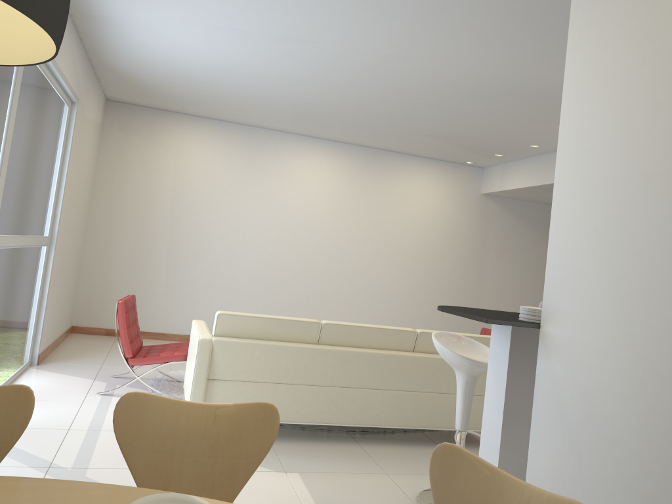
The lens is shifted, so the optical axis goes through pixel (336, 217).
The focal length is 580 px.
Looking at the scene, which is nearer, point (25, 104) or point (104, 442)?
point (104, 442)

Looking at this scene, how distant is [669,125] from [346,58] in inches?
138

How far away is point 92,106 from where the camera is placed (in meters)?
6.90

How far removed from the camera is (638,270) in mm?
2106

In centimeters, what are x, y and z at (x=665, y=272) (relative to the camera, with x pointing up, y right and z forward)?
(-19, 113, 199)

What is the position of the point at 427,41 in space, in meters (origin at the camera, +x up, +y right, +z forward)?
(1.40, 0.72, 4.60)

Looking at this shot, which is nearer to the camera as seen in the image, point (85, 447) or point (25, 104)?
point (85, 447)

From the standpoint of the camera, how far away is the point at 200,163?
830 cm

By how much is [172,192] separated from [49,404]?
407 centimetres

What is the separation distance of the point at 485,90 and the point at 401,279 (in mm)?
4125

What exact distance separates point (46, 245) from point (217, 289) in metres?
2.96

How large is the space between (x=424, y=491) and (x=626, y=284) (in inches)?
83.2

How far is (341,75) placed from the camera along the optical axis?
5.71 metres

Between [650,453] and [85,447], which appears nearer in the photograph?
[650,453]

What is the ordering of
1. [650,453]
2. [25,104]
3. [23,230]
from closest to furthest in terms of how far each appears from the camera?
[650,453]
[25,104]
[23,230]

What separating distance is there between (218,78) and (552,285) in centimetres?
474

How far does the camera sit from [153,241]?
26.5 feet

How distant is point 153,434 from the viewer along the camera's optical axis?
182 centimetres

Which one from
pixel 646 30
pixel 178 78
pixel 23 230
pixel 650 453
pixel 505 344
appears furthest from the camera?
pixel 178 78

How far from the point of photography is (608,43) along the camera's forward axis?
2.42 m

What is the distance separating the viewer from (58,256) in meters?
6.04

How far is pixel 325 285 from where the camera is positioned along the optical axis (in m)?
8.74

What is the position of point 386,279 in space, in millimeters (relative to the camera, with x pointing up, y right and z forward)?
(-965, 779, 9017)
